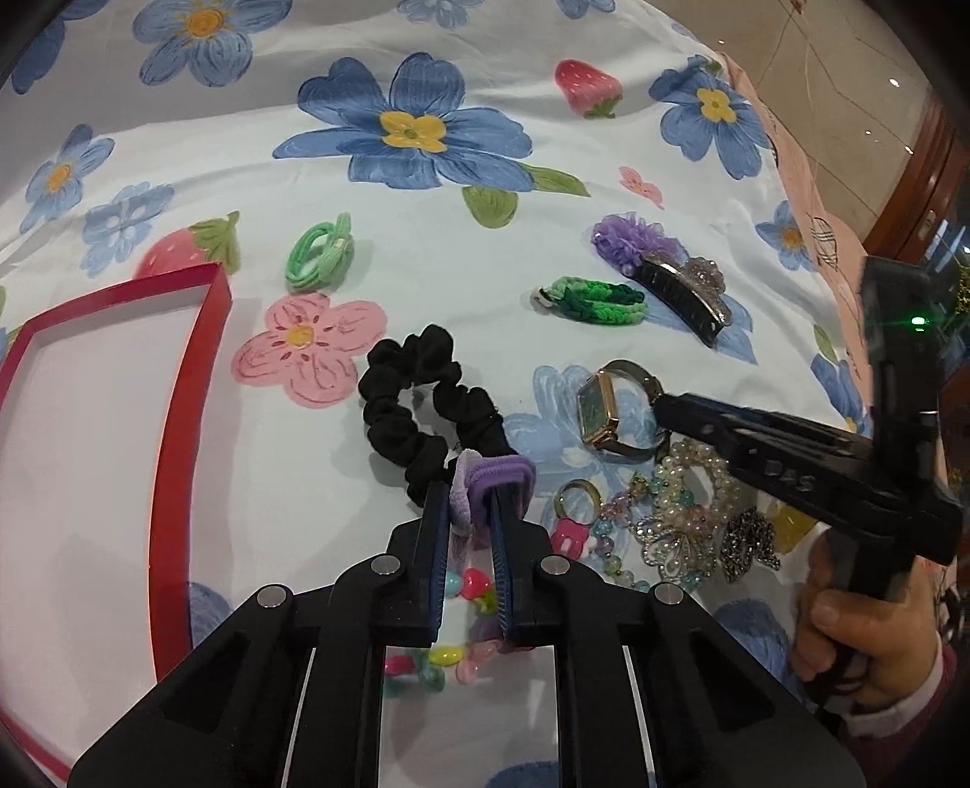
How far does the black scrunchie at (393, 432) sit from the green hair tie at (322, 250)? 13 centimetres
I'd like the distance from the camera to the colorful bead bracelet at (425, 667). 11 centimetres
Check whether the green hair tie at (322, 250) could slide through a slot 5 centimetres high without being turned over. yes
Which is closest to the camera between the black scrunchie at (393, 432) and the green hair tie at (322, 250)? the black scrunchie
